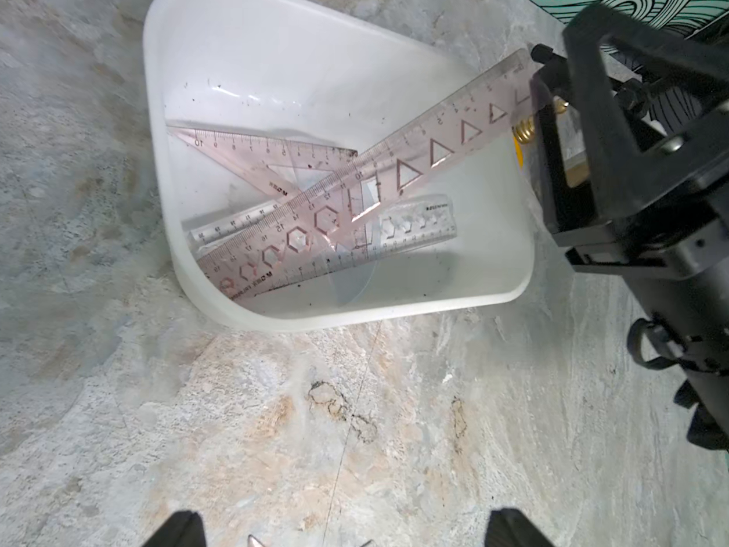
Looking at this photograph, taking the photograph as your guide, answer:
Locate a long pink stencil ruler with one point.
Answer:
(400, 176)

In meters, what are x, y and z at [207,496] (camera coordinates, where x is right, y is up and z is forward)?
(-0.081, -0.107, 0.188)

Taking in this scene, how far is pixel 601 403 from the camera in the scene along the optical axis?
0.416 meters

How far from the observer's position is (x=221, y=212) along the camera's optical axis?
228 millimetres

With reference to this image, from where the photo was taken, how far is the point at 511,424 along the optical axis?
33.0 centimetres

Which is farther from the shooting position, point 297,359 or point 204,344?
point 297,359

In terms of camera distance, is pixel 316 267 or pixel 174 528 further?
pixel 316 267

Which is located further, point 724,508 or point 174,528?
point 724,508

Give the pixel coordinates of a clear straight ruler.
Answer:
(406, 227)

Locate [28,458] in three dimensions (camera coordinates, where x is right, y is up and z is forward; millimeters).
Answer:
(-144, -74, 154)

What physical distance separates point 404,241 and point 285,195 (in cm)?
9.8

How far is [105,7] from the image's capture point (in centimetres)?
22.1

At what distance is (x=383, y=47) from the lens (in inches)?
10.15

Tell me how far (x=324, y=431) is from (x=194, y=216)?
140 millimetres

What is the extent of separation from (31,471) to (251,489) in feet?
0.323

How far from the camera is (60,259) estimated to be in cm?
17.9

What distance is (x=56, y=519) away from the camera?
0.154 metres

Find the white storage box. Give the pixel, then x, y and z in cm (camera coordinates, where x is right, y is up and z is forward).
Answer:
(159, 134), at (-8.1, 5.1, 15.4)

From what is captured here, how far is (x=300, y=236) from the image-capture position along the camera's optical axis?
251 millimetres

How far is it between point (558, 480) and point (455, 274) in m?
0.202
